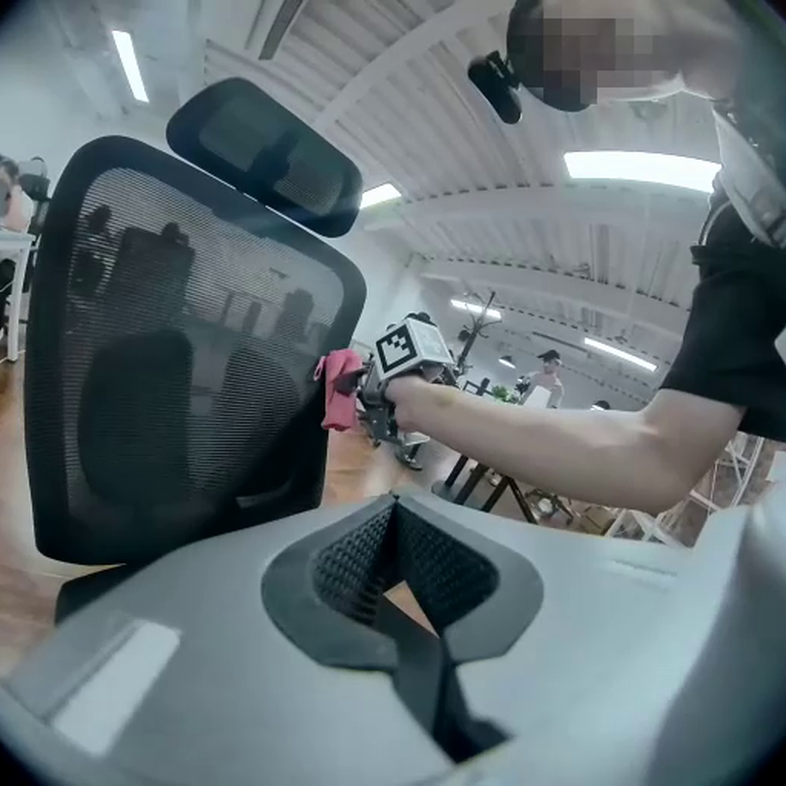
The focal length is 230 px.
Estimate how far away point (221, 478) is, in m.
0.266
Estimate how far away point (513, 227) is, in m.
2.364
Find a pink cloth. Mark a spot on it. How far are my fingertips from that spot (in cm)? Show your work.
Where the fingertips would meet: pixel (407, 493), depth ≈ 11.0 cm
Pink cloth: pixel (343, 361), depth ≈ 41.0 cm
Forward = object depth − fingertip depth = 41.0 − 11.0 = 30.0 cm
Right of the fingertips ≈ -9.5 cm
Down from the fingertips ≈ -9.9 cm
Total distance = √(forward² + right² + down²) = √(30.0² + (-9.5)² + (-9.9)²) = 33.0 cm
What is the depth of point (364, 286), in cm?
45.9
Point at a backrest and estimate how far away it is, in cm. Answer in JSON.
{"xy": [184, 312], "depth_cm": 22.1}
